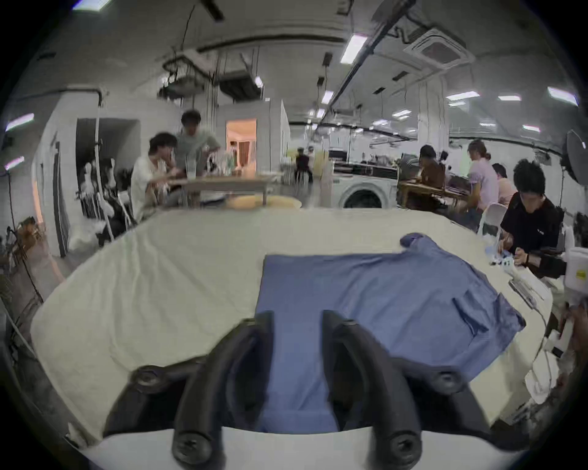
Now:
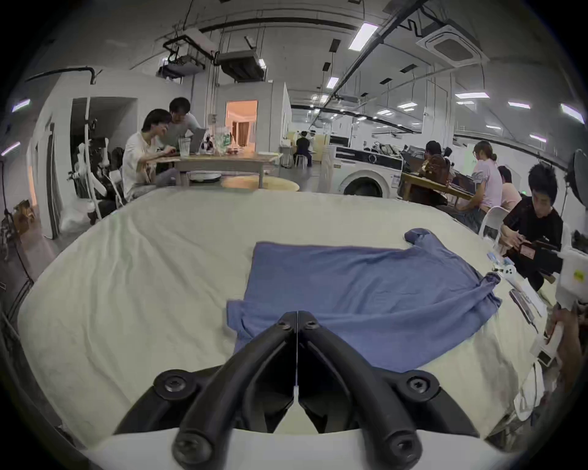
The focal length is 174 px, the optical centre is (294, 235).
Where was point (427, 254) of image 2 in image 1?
[422, 255]
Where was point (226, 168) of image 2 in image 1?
[231, 188]
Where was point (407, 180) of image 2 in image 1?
[404, 189]
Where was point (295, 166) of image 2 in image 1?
[296, 184]
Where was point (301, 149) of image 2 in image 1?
[300, 166]
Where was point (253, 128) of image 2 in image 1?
[253, 147]
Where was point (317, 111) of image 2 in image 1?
[314, 126]
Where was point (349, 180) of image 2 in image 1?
[348, 194]
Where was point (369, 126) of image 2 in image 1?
[367, 138]
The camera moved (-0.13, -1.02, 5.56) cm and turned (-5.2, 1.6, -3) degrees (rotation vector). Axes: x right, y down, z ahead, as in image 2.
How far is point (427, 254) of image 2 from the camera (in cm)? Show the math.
In image 1: (422, 255)
Lens distortion: too large to triangulate
Estimated depth ≈ 41.7 cm
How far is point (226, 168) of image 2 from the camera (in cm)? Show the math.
In image 1: (231, 188)
Lens distortion: too large to triangulate
Estimated depth ≈ 103.7 cm
